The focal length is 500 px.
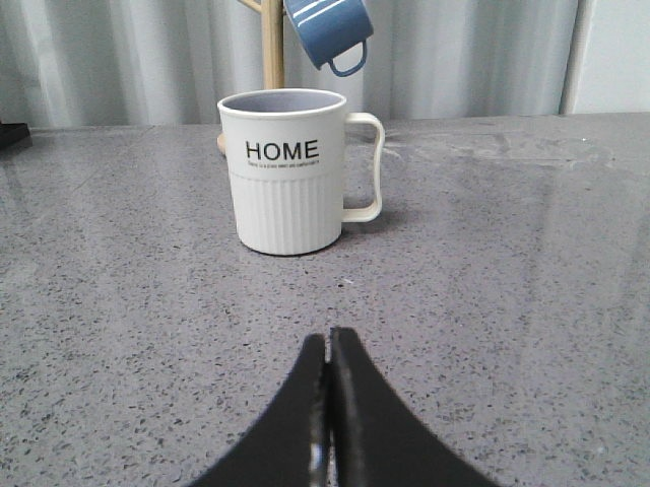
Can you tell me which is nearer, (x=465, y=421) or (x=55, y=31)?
(x=465, y=421)

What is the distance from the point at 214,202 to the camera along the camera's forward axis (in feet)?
1.389

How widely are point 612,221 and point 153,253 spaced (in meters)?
0.332

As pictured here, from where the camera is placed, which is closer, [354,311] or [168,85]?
[354,311]

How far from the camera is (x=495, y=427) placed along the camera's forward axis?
199 mm

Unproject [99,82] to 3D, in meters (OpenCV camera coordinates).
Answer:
(-0.302, -0.197, 0.658)

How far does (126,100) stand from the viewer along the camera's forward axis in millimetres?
674

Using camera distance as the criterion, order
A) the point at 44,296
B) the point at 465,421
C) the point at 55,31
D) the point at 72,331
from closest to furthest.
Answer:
the point at 465,421 → the point at 72,331 → the point at 44,296 → the point at 55,31

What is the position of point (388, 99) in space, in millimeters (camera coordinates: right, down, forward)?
(80, -182, 679)

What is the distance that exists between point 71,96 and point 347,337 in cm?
67.9

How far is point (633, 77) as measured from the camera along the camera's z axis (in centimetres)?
68.1

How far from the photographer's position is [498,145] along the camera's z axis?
1.825 feet

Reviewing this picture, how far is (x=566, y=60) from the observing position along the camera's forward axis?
670 mm

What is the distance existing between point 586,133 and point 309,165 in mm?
442

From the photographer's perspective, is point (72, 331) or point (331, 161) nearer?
point (72, 331)

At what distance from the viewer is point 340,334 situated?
113 mm

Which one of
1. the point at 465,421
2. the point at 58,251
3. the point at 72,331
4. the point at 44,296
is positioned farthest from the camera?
the point at 58,251

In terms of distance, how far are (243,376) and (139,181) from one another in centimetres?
31.0

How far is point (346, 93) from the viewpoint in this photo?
0.667 metres

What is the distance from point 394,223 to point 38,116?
54.8 centimetres

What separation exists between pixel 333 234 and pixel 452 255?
3.17 inches

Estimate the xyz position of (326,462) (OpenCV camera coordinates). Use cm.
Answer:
(0.0, 3.3, 7.2)

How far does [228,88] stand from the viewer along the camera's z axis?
66.5 cm
